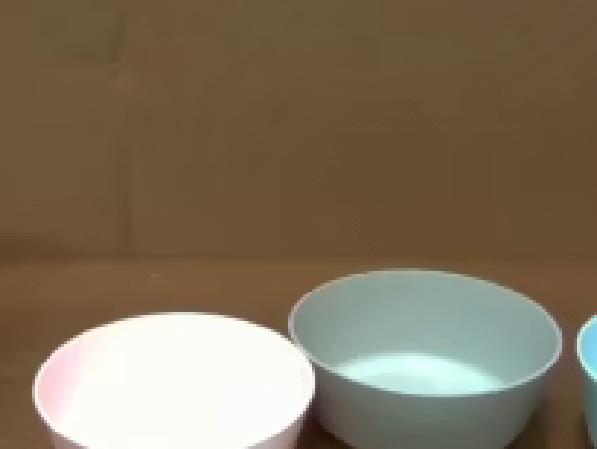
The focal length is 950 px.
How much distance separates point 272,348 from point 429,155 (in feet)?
0.72

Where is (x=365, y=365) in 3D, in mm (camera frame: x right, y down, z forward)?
(32, 73, 498)

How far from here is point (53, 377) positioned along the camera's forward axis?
40.8cm

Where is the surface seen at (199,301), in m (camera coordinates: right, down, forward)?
(-0.062, 0.047, 0.576)

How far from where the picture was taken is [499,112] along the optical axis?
604mm

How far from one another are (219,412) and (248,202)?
0.21 meters

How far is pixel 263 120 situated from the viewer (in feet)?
1.98

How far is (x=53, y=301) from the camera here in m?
0.57

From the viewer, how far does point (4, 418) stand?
1.472 ft

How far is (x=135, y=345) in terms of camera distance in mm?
445

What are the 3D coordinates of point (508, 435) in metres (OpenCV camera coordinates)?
(0.088, 0.093, 0.429)

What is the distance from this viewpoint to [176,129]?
0.60 m

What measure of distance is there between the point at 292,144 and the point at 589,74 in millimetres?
174

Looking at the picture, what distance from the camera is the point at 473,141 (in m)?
0.61

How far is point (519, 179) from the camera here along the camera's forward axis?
621mm

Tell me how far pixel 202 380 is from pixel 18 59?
0.855 feet
